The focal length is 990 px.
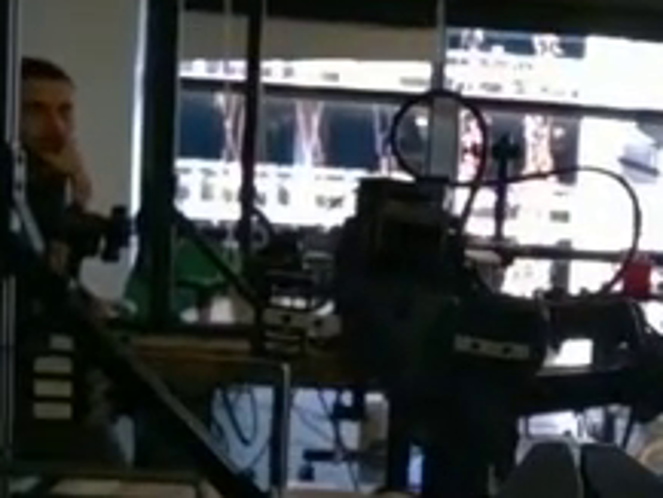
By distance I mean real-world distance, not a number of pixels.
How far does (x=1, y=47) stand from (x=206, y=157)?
3703 millimetres

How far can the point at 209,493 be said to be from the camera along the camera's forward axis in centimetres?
82.3

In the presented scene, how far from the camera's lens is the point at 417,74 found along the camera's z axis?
495.5 centimetres

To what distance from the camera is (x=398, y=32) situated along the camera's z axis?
496.6 centimetres

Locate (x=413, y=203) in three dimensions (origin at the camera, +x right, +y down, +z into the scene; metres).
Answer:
(0.056, -0.030, 0.665)

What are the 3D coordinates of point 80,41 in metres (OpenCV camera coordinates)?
(-1.011, -0.852, 4.461)

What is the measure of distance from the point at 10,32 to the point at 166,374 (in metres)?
1.16

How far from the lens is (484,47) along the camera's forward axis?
4886mm

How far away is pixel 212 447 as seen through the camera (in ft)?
2.52

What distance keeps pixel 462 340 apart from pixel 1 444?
36.9cm

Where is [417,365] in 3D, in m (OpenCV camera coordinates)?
(0.052, 0.070, 0.598)

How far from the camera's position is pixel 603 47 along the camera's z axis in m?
4.78

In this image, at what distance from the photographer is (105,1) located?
14.644ft

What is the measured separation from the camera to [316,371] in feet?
2.16

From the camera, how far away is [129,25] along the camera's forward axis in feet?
14.62

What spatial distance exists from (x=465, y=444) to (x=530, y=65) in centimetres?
432.6
